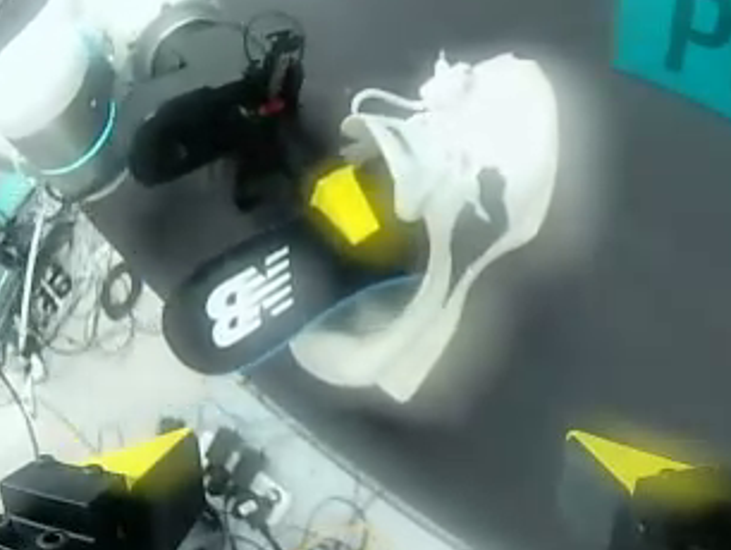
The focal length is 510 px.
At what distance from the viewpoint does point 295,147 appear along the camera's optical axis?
298 millimetres

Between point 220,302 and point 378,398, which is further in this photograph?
point 378,398

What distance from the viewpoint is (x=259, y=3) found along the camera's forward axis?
0.578 meters

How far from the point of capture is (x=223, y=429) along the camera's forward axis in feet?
3.572

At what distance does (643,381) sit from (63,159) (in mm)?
425

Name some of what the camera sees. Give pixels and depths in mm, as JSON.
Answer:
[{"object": "shoe", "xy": [462, 192], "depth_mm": 299}]

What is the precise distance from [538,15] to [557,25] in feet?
0.078

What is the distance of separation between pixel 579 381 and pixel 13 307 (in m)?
2.074

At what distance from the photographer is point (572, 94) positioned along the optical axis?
388 millimetres

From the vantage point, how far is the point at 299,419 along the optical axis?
0.386m

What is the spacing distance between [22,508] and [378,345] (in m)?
0.240

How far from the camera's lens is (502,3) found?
0.444 meters

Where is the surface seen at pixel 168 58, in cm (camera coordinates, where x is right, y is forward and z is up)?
(-12.9, 28.7, 13.8)

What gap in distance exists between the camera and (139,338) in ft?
4.790

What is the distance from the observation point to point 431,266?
0.952 feet

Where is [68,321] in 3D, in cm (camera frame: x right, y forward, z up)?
(-108.7, 161.6, -17.7)

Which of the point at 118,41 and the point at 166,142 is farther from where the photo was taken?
the point at 118,41

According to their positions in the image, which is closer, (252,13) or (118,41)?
(118,41)
